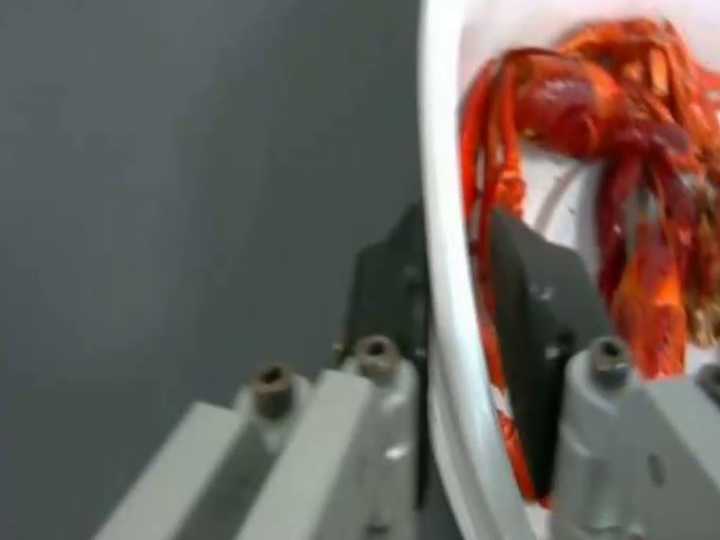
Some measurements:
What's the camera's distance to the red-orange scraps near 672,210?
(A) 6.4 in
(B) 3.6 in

(A) 6.4 in

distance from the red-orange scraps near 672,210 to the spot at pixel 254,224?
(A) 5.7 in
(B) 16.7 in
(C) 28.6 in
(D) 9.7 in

(A) 5.7 in

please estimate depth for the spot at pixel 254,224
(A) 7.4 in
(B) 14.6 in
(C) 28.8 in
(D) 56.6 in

(A) 7.4 in

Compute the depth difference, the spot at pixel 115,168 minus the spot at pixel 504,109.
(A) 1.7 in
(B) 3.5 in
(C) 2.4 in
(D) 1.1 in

(D) 1.1 in

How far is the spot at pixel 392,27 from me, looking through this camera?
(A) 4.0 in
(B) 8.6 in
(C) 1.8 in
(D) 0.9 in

(B) 8.6 in

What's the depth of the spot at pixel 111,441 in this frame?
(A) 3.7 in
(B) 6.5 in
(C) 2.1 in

(B) 6.5 in

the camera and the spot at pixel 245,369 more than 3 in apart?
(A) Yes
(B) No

(A) Yes

